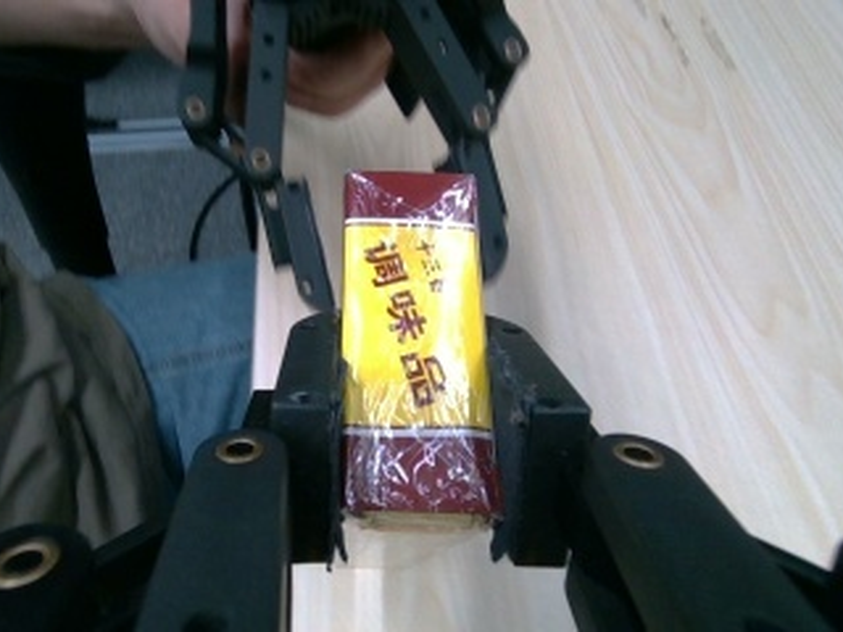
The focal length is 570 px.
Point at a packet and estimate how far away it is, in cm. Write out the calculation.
Position in the image: (420, 446)
Endpoints: (343, 351), (486, 351)
Span in the image = 486 - 343 = 143 px
Physical span ≈ 2.3 cm
Distance from the camera = focal length × physical span / span in the image = 570 × 2.3 / 143 = 9.2 cm
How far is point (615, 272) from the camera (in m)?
0.282
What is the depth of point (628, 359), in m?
0.259
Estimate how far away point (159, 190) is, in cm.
119.3
